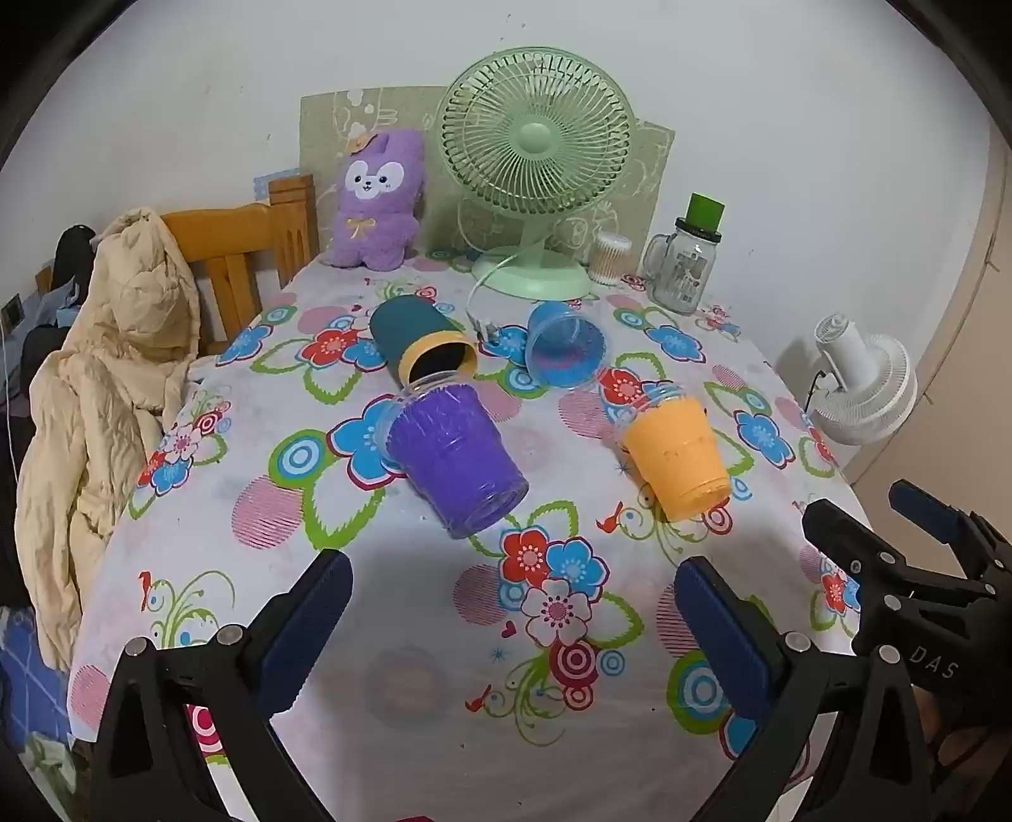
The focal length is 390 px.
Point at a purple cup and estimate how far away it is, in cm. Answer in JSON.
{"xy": [441, 432], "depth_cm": 21.2}
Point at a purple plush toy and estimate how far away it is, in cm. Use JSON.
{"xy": [374, 224], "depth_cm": 45.5}
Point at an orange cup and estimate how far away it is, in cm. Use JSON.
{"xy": [669, 441], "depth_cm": 24.4}
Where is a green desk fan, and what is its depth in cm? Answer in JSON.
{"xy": [532, 126], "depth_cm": 29.3}
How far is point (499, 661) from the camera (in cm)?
18.5
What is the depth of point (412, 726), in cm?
15.2
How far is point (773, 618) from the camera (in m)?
0.210
